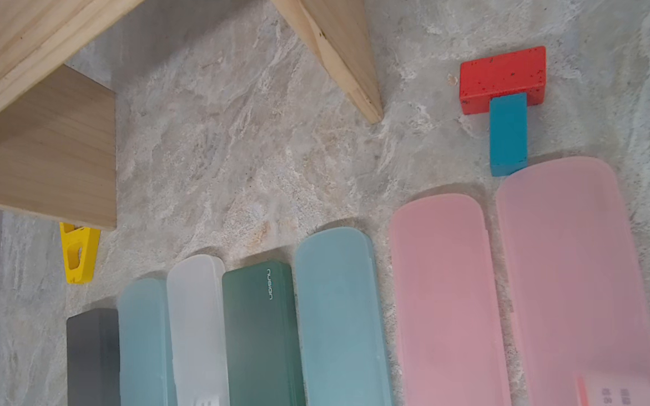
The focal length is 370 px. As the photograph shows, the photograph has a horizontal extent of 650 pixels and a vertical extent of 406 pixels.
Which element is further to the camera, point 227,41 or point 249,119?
point 227,41

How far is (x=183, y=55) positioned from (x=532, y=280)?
1.572 ft

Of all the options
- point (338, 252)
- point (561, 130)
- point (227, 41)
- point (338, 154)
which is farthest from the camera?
point (227, 41)

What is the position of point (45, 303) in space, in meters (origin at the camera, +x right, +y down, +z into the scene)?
(-0.430, 0.146, 0.570)

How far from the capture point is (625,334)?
0.231 metres

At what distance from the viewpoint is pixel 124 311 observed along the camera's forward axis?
47.5cm

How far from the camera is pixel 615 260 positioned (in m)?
0.244

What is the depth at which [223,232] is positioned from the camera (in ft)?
1.400

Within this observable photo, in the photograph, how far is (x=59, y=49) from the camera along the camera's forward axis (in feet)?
0.779

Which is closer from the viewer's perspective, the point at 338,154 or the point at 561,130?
the point at 561,130

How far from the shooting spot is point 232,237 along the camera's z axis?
42.0cm

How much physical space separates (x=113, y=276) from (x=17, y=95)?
30.0 centimetres

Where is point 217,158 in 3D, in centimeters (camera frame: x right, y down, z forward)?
(-12.7, -4.7, 45.1)

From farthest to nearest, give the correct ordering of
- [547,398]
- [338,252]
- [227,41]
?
[227,41] > [338,252] > [547,398]

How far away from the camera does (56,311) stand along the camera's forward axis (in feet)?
1.814

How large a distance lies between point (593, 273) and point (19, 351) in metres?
0.765

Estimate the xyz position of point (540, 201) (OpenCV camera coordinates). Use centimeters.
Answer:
(15.7, 0.0, 27.0)

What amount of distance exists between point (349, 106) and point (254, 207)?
0.467 ft

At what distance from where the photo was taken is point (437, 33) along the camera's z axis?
1.142ft

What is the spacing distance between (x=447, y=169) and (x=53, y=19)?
28.8 cm

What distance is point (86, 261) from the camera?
52.0 centimetres

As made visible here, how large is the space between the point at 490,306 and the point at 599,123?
0.482 feet

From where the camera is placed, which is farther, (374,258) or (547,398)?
(374,258)
